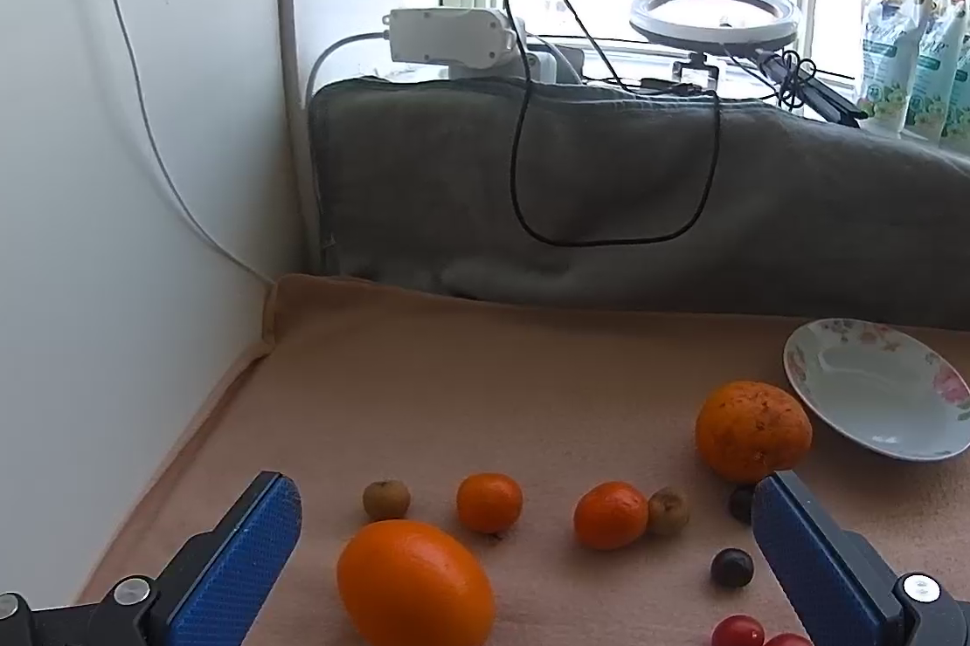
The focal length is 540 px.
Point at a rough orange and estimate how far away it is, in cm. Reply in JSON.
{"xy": [753, 430], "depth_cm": 29.0}
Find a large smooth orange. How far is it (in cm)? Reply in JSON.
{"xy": [415, 594], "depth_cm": 19.8}
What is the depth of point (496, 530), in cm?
28.1
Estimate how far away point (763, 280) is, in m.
0.428
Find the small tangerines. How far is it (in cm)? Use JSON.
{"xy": [488, 501], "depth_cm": 27.9}
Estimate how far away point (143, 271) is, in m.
0.273
